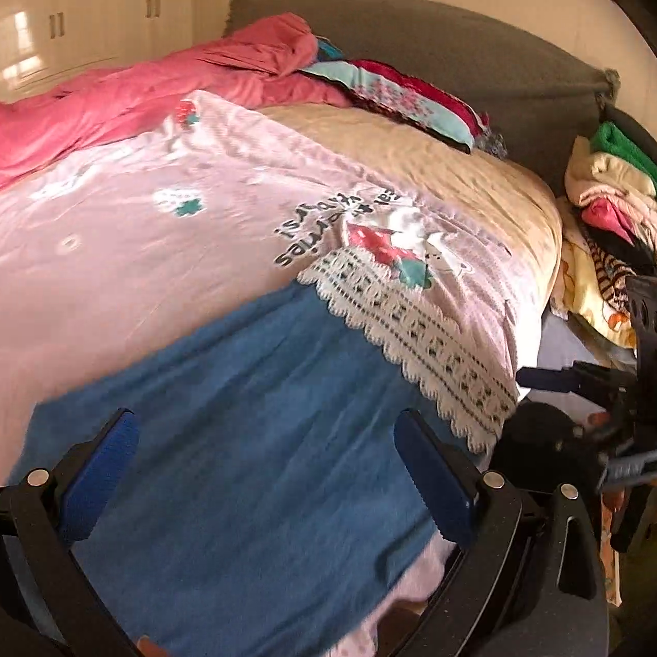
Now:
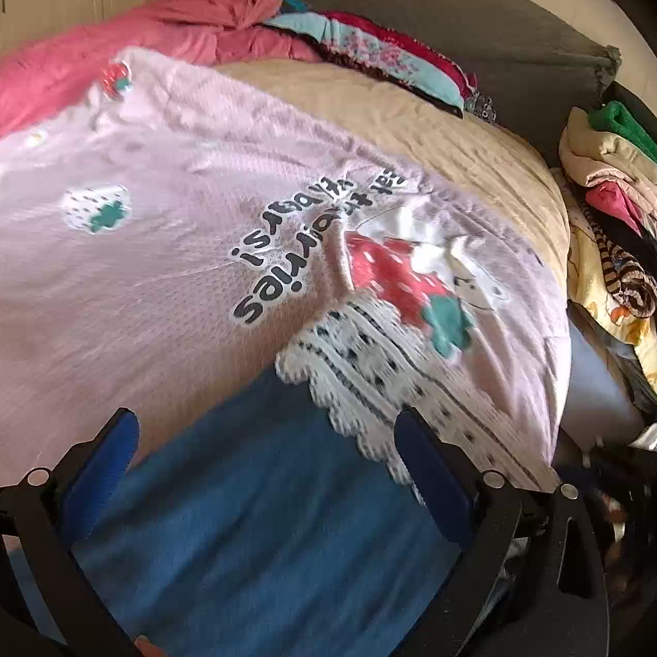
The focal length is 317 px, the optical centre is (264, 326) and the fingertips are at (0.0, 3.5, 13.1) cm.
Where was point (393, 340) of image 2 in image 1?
[368, 268]
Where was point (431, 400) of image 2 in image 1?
[393, 301]
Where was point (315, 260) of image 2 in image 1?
[326, 235]
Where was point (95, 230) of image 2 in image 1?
[181, 214]
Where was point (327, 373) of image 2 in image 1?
[327, 281]
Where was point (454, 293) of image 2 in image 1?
[424, 261]
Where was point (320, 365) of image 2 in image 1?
[323, 277]
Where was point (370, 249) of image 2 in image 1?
[362, 229]
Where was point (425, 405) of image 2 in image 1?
[389, 303]
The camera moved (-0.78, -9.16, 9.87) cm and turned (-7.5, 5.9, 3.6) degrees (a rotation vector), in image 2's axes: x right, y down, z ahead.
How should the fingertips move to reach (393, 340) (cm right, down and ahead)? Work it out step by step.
In image 1: (368, 268)
Lens distortion: small
Corrected for the turn = (368, 268) rotated by (7.5, -5.9, -3.6) degrees = (331, 221)
Shift in y = 221 - 340 = -119 px
Pixels from centre = 221 - 326 = -105 px
Depth = (focal length * move down - pixels from centre * move ahead) / shift = (317 * (-9.16) - (-105) * 9.87) / (-119) = (-2903.72 - (-1036.35)) / (-119) = -1867.37 / (-119) = 15.7 cm
Right of the camera ~ 6.7 cm
Down from the camera ~ 0.7 cm
From the fingertips = (right, down, depth) - fingertips = (6.7, 0.7, 15.7) - (0.0, 3.5, 13.1) = (6.7, -2.8, 2.6) cm
Between the fingers? no
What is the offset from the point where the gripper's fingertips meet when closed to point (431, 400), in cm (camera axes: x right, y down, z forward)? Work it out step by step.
In image 1: (393, 301)
Lens distortion: too large to triangulate
Depth by eye ~ 13.8 cm
Right of the camera ~ 8.2 cm
Down from the camera ~ 3.7 cm
From the fingertips = (right, down, depth) - fingertips = (8.2, 3.7, 13.8) - (0.0, 3.5, 13.1) = (8.2, 0.2, 0.7) cm
Between the fingers? no
